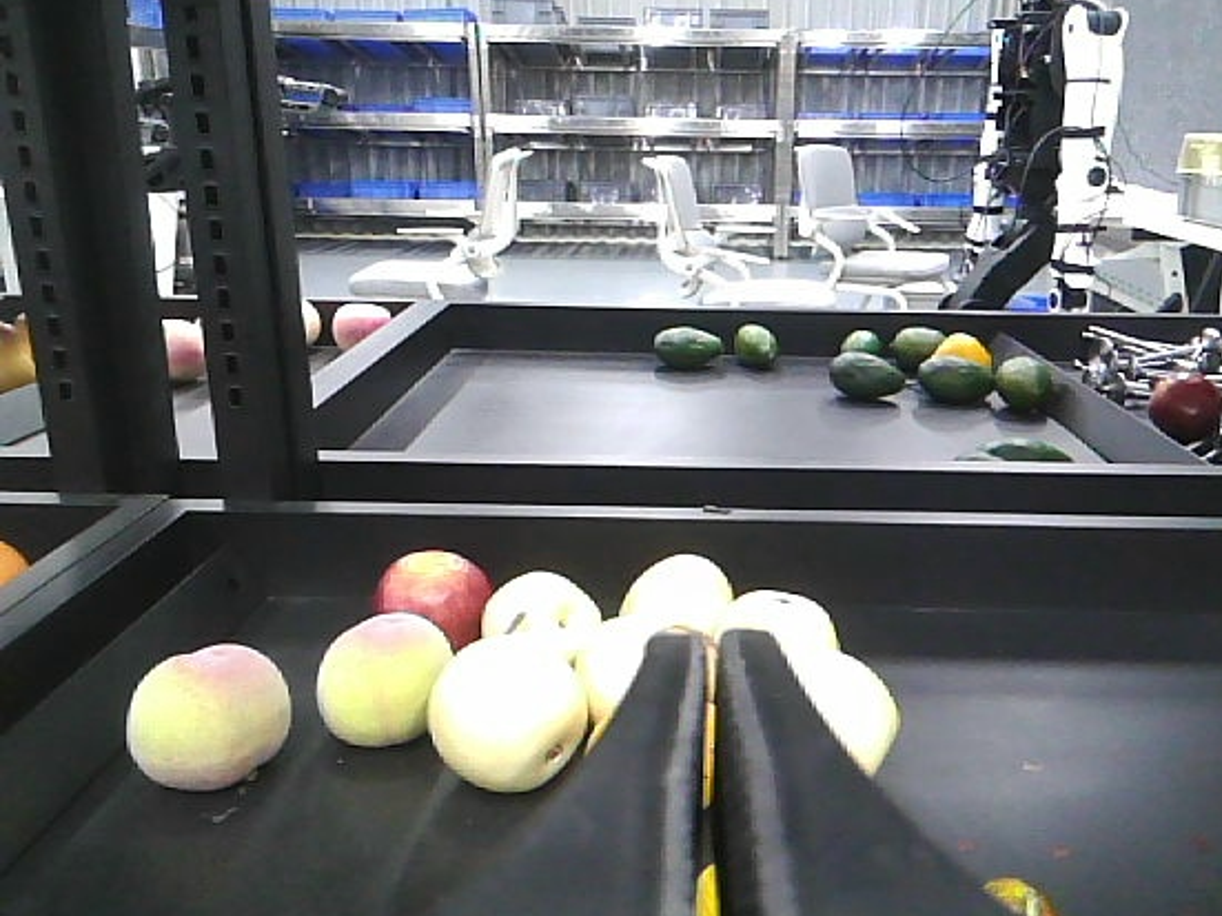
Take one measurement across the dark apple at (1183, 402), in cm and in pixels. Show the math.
Real size: about 7.7 cm
Edges: (1161, 380), (1212, 432)
Apparent size = sqrt((1212 - 1161)^2 + (432 - 380)^2) = 73 px
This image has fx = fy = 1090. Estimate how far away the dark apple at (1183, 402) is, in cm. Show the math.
Depth = focal length * real size / apparent size = 1090 * 7.7 / 73 = 115.0 cm
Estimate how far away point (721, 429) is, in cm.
121.8
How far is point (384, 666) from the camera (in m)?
0.619
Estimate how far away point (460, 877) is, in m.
0.536
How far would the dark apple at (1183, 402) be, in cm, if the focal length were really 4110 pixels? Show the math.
Depth = focal length * real size / apparent size = 4110 * 7.7 / 73 = 433.5 cm
